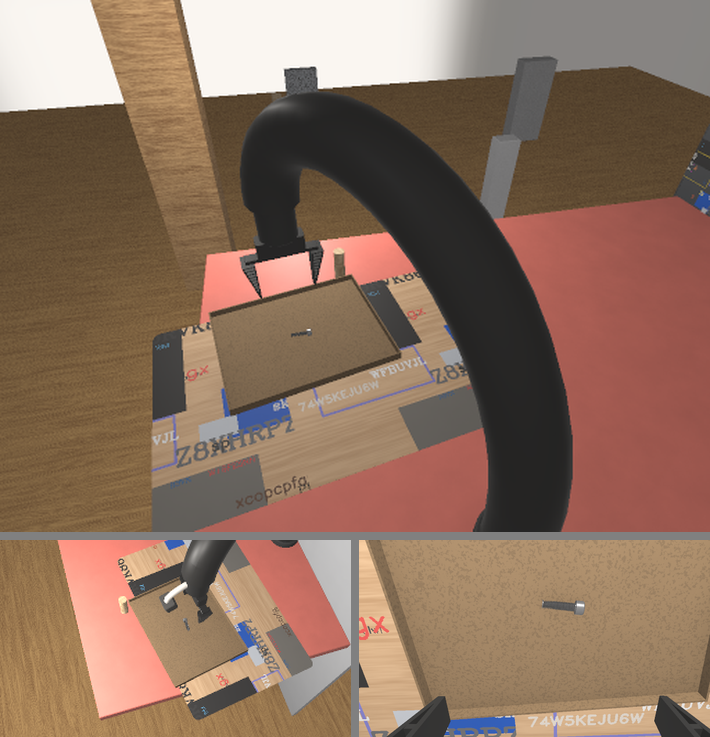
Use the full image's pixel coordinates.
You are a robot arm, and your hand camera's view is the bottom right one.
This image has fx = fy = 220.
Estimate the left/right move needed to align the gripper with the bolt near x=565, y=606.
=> For the bolt near x=565, y=606: 1.2 centimetres to the right.
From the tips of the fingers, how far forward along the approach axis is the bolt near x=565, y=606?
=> Estimated 11.3 centimetres.
